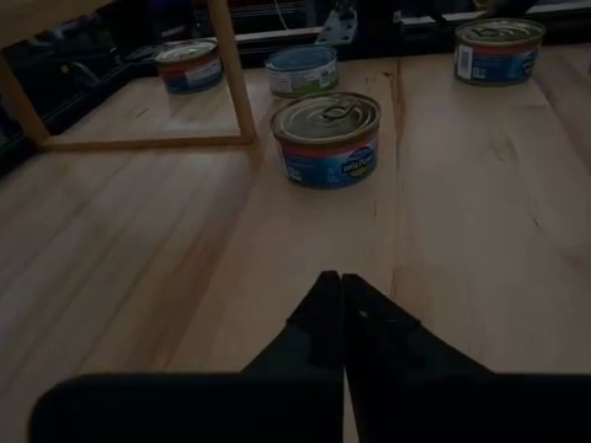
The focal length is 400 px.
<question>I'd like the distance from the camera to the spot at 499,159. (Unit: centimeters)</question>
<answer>30.1 cm</answer>
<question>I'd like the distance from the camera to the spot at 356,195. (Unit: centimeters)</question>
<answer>29.2 cm</answer>
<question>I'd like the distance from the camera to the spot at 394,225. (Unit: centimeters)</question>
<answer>26.0 cm</answer>
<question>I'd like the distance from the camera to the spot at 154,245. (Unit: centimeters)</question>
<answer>28.3 cm</answer>
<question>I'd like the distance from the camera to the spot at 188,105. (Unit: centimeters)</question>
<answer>48.4 cm</answer>
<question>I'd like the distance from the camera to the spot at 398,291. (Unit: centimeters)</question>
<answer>21.8 cm</answer>
